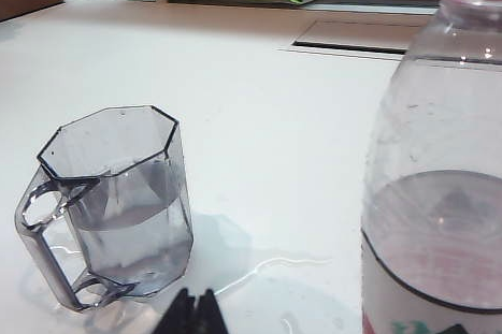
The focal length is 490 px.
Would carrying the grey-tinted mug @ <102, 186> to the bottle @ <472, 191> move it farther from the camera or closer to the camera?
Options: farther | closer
closer
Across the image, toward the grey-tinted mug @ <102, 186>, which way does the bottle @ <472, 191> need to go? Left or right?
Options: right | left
left
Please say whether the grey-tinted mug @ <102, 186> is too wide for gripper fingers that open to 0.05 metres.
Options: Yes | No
Yes
